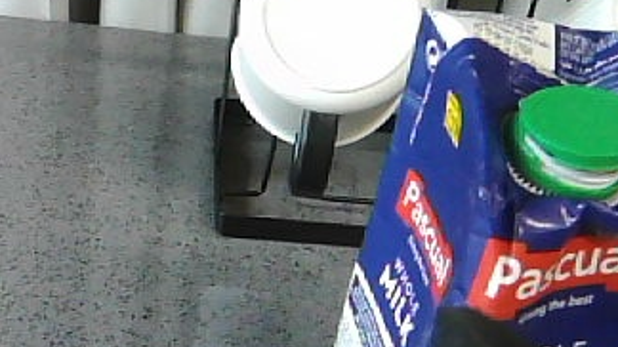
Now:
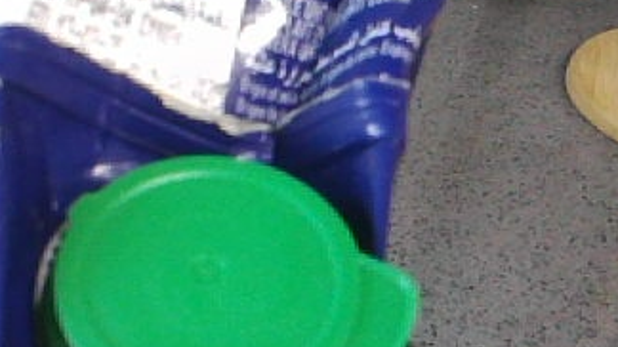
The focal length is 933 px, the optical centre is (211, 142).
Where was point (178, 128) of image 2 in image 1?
moved
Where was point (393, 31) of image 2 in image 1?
moved
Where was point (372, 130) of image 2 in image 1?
moved
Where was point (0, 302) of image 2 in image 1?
on the gripper
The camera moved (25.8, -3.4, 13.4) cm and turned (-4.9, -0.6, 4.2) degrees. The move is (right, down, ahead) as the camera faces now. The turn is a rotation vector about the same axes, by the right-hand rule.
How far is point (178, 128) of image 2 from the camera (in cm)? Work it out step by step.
Same point in image 1: it moved, so can't triangulate
Depth ~ 9.6 cm
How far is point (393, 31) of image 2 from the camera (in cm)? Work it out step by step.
Same point in image 1: it moved, so can't triangulate
Depth ~ 9.4 cm
